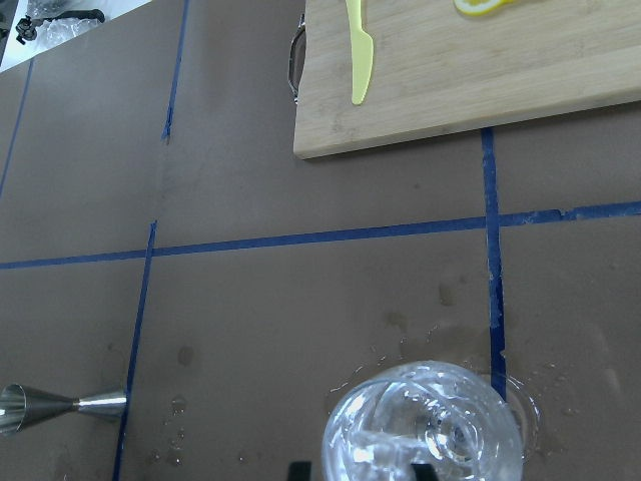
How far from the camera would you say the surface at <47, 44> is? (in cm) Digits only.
103
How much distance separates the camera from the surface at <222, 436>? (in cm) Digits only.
45
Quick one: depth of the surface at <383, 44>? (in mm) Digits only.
451
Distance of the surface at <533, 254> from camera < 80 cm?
yep
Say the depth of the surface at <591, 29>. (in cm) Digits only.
36
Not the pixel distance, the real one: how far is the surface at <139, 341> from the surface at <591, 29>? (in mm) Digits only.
538
